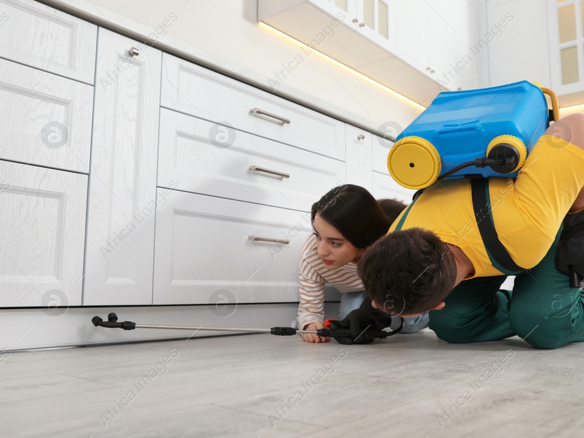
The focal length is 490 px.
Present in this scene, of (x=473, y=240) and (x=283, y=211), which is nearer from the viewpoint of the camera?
(x=473, y=240)

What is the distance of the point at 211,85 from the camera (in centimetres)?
150

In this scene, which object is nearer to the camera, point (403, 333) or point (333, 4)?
point (403, 333)

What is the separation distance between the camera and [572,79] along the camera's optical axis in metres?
3.25

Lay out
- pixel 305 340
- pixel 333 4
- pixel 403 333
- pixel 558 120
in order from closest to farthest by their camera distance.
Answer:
pixel 558 120 < pixel 305 340 < pixel 403 333 < pixel 333 4

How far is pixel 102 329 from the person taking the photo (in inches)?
48.7

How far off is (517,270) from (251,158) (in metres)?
0.88

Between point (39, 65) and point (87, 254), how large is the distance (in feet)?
1.48

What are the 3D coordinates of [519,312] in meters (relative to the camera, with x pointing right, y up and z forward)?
(0.56, -0.23, 1.19)

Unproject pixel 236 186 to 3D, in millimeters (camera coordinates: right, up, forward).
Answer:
(-172, 100, 1530)

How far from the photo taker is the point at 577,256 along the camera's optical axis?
44.8 inches

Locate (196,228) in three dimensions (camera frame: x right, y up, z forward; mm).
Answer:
(-275, -27, 1424)

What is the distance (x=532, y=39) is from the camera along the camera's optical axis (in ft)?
11.3

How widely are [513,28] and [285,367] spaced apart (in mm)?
3549

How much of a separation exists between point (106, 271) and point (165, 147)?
1.23 ft

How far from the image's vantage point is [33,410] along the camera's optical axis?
0.59m

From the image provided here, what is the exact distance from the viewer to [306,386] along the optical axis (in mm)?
730

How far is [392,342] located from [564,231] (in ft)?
1.74

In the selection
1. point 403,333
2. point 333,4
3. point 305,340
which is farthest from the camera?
point 333,4

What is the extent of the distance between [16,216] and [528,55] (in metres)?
3.50

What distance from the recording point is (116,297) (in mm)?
1242

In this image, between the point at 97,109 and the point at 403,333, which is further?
the point at 403,333

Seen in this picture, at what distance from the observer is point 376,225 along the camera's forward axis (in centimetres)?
140
